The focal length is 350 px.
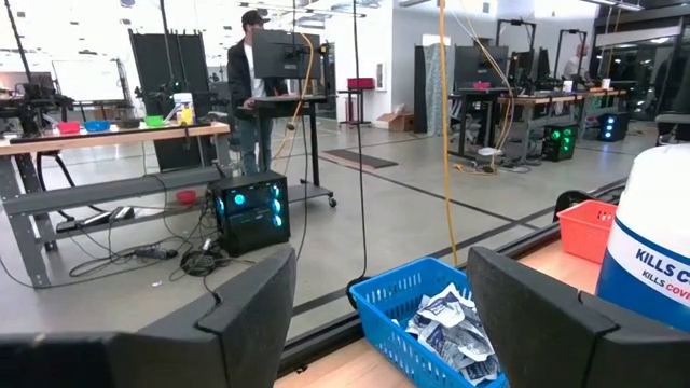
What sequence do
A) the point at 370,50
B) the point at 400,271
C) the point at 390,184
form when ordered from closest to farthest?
1. the point at 400,271
2. the point at 390,184
3. the point at 370,50

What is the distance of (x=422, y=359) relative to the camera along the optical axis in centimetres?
26.5

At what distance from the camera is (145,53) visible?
2.497 meters

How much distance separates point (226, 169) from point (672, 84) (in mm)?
4948

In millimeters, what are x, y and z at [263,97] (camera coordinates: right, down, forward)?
(-574, -681, 2374)

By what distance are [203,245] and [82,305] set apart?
0.693 meters

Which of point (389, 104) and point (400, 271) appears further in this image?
point (389, 104)

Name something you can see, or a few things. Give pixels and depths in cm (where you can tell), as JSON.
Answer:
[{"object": "blue mesh tray", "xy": [431, 318]}, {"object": "desk", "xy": [283, 99], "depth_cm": 233.8}]

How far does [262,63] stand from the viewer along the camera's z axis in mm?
2157

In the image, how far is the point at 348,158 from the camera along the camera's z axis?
4.176 metres

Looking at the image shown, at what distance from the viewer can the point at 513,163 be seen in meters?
3.720

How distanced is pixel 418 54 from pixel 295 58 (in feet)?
10.319

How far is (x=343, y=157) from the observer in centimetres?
423.2

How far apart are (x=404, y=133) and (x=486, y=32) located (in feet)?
5.618

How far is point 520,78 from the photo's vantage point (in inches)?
140.50

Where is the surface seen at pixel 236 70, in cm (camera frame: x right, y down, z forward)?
(-77.9, -88.8, 243.5)

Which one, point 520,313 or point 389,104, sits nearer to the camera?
point 520,313

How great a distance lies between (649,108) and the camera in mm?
4132
